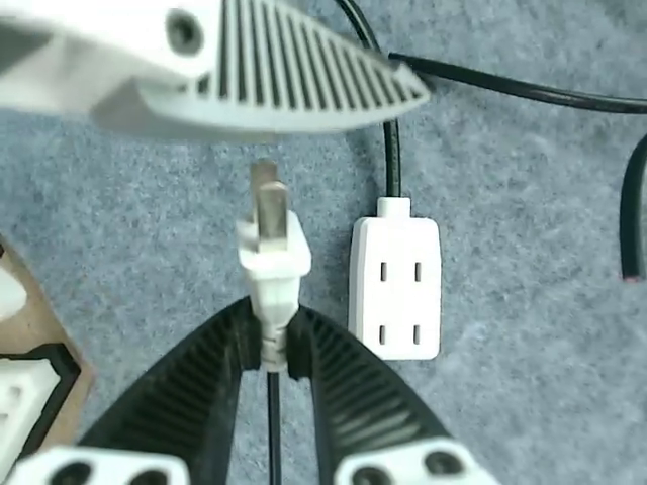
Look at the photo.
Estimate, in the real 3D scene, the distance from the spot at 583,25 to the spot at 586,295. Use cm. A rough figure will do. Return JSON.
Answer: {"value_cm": 12}
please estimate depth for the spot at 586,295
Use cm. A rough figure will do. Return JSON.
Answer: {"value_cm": 20}
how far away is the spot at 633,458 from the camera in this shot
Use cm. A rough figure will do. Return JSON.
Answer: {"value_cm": 20}
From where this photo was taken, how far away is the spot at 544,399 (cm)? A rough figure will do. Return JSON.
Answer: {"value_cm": 20}
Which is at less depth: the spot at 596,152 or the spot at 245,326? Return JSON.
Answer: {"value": "spot at 245,326"}
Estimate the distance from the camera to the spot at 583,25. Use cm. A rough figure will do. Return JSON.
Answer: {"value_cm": 21}
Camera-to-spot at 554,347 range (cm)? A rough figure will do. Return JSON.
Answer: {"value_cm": 20}
